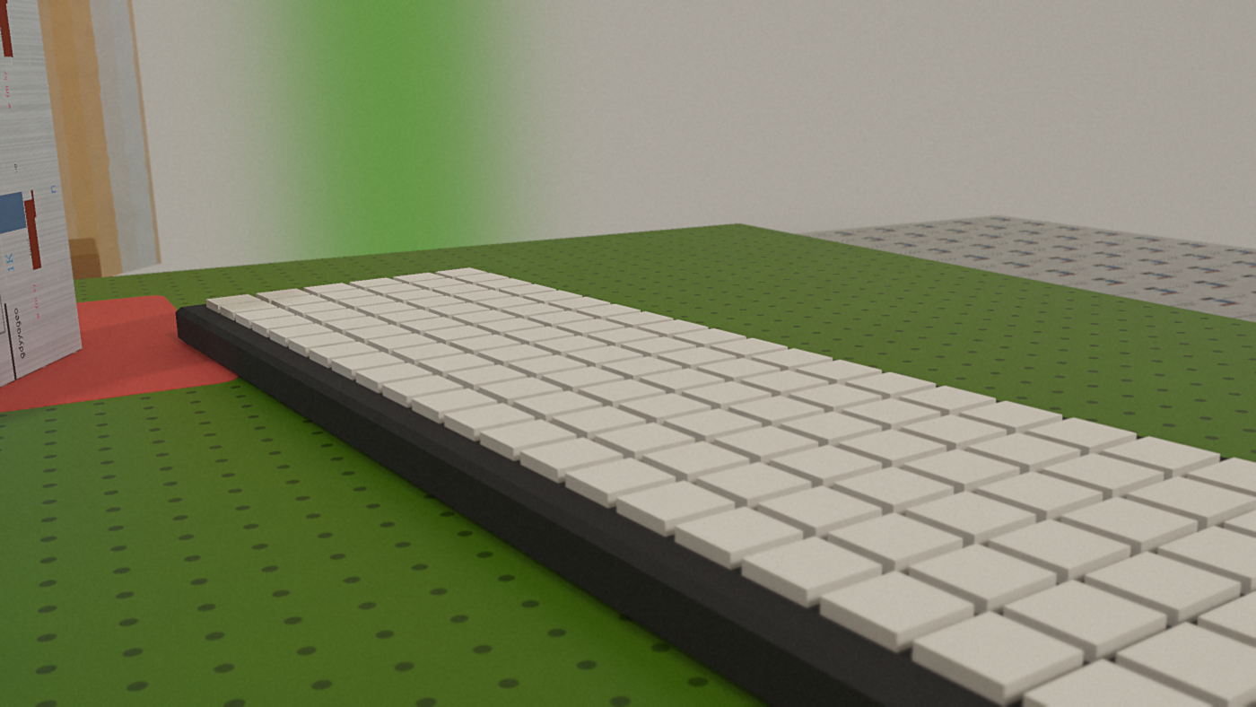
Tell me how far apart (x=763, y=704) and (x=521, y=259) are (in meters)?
0.49

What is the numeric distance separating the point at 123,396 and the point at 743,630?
27.3cm

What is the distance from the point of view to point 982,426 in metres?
0.27

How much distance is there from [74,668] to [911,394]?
0.19 m

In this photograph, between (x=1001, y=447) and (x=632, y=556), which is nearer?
(x=632, y=556)

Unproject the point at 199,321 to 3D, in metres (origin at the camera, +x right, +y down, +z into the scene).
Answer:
(-0.155, -0.012, 0.445)

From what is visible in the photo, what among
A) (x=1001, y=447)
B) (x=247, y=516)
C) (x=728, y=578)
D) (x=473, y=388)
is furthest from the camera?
(x=473, y=388)

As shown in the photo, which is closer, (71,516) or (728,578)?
(728,578)

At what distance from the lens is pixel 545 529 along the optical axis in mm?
240

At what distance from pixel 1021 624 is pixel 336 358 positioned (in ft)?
0.78

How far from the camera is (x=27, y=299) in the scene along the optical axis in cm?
42.5

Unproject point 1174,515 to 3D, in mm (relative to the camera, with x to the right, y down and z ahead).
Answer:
(96, 29, 217)

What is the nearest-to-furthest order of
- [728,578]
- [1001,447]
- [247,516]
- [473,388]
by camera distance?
1. [728,578]
2. [1001,447]
3. [247,516]
4. [473,388]

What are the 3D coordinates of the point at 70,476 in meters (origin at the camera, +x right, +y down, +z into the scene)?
(-0.142, 0.031, 0.313)

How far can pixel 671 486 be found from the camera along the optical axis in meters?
0.24

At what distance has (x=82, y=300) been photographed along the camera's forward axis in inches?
22.72

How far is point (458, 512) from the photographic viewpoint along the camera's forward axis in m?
0.28

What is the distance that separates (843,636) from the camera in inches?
7.11

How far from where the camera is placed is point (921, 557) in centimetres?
20.4

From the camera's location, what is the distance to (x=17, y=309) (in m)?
0.42

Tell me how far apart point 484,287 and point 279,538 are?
0.23 m

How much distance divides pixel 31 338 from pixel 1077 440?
0.35 meters
